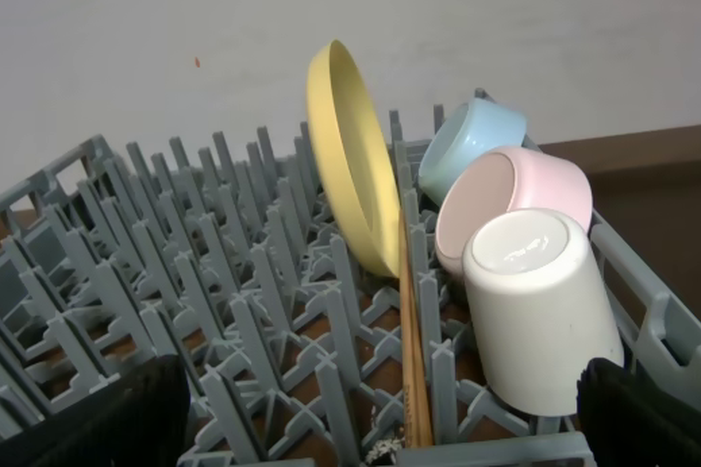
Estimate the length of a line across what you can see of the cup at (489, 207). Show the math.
True span ≈ 10.5 cm
Edge pixels: (437, 227), (582, 173)
Span in the image = sqrt((582 - 437)^2 + (227 - 173)^2) = 155 px
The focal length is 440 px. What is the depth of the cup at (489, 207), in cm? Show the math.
Depth = focal length * true span / span in the image = 440 * 10.5 / 155 = 29.8 cm
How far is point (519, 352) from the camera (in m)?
0.202
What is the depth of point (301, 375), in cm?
29.9
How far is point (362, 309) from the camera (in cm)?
35.3
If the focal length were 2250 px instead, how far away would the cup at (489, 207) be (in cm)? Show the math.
Depth = focal length * true span / span in the image = 2250 * 10.5 / 155 = 152.4 cm
